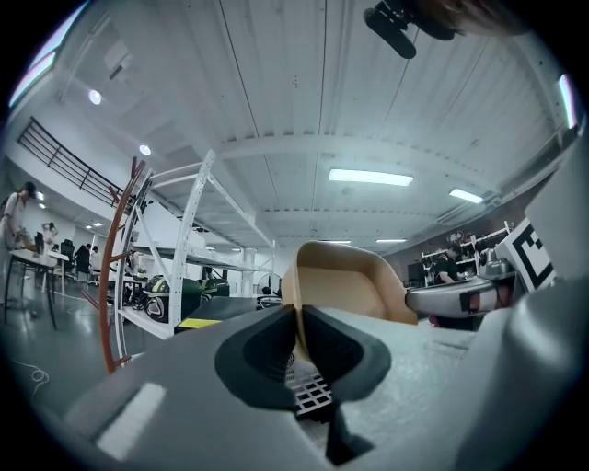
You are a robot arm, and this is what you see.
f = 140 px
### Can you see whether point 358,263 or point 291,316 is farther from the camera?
point 358,263

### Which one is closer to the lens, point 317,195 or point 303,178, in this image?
point 303,178

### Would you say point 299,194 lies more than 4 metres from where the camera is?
nope

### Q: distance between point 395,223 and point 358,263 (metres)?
4.29 metres

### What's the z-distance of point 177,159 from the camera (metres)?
1.79 metres

